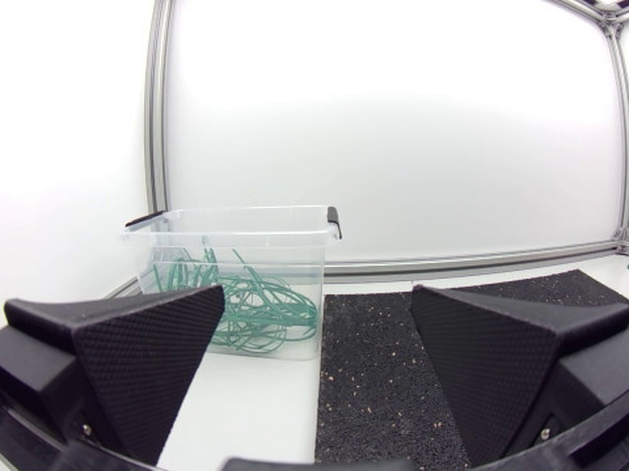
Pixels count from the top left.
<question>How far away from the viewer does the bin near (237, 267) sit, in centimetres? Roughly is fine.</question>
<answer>roughly 33 cm</answer>
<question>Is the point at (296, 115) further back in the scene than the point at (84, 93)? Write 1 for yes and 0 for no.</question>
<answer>1</answer>
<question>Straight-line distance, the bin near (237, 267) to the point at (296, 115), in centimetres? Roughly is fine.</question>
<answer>roughly 39 cm</answer>
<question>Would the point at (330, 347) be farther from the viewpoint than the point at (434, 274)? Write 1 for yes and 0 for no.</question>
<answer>0</answer>
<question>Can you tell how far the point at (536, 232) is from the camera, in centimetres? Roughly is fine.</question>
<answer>roughly 61 cm</answer>
